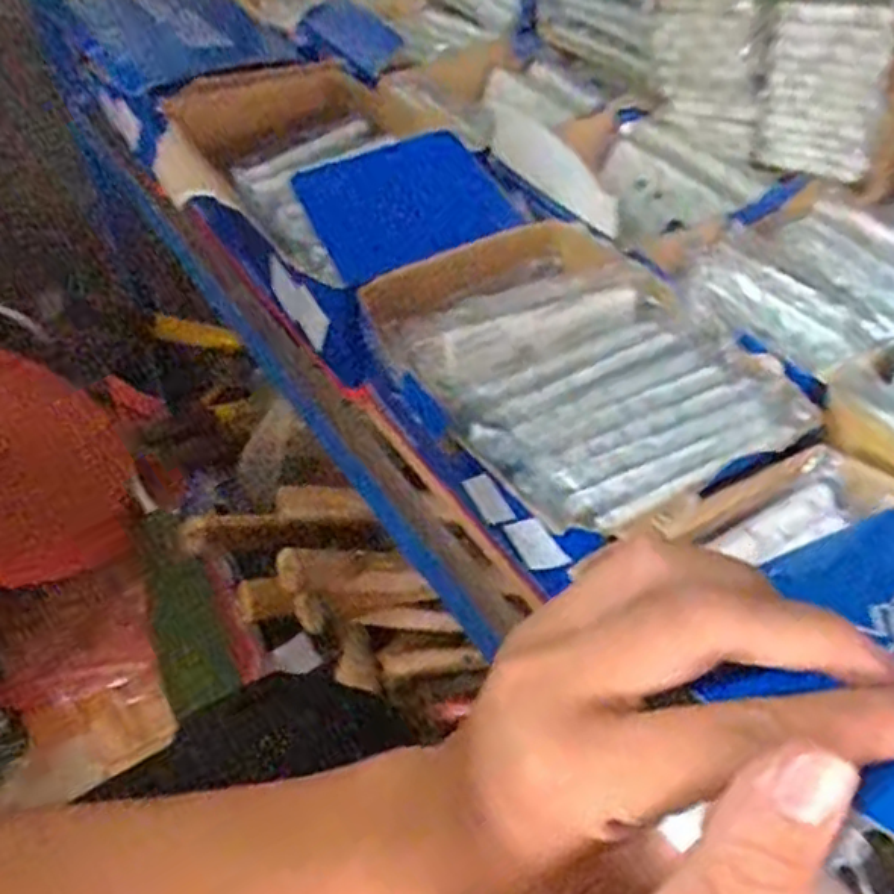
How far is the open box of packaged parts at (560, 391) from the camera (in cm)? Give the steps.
Edges: (359, 294), (816, 426)
Physical span ≈ 25.6 cm
Span in the image = √((816 - 359)² + (426 - 294)²) = 476 px
Focal length ≈ 860 px
Depth = focal length · physical span / span in the image = 860 · 25.6 / 476 = 46.3 cm
